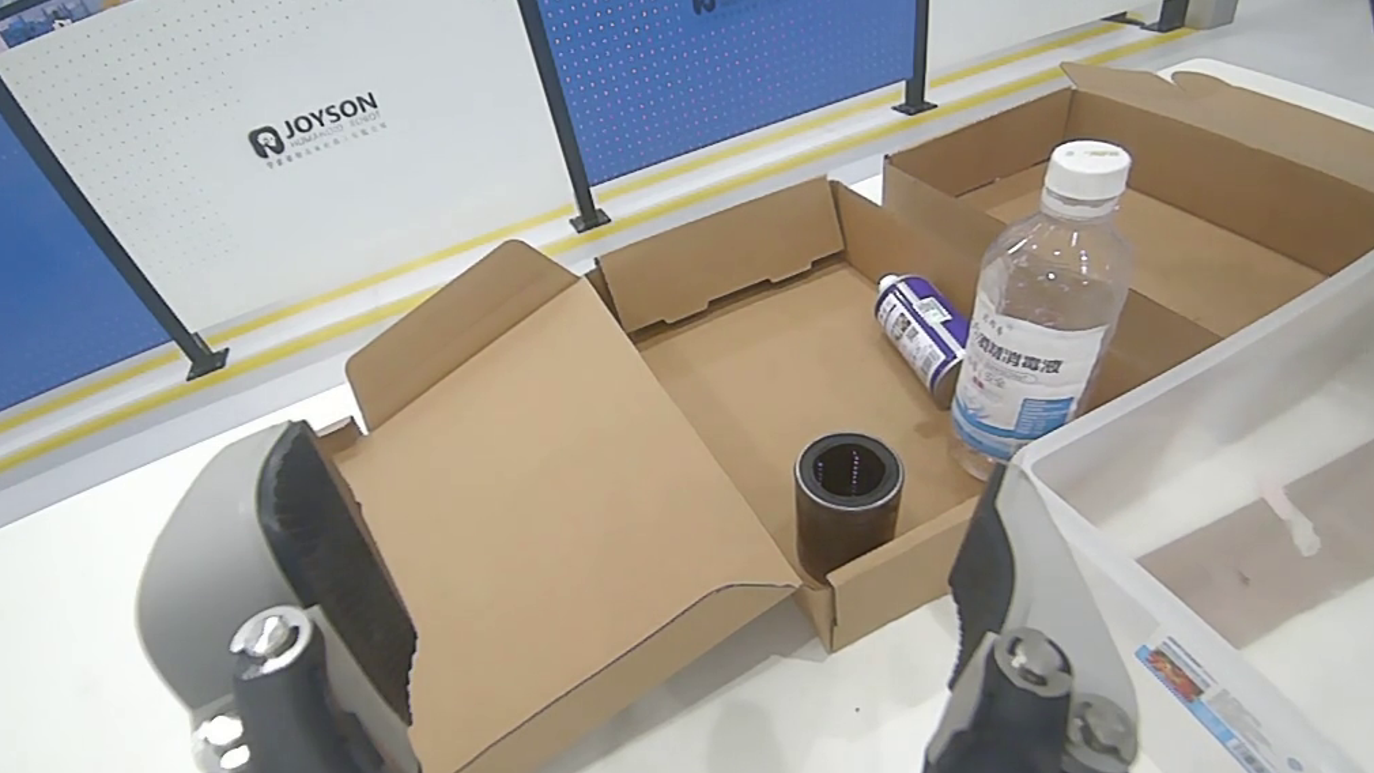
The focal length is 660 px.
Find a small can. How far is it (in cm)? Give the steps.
Location: (914, 315)
Endpoints: (899, 353), (956, 311)
Size in the image = sqrt((956 - 899)^2 + (353 - 311)^2) = 71 px
True size ≈ 4.3 cm
Distance = focal length * true size / size in the image = 660 * 4.3 / 71 = 40.0 cm
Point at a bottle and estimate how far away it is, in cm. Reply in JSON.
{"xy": [1053, 285], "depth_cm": 28.1}
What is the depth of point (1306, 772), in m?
0.189
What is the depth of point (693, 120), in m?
2.460
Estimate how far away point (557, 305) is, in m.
0.482
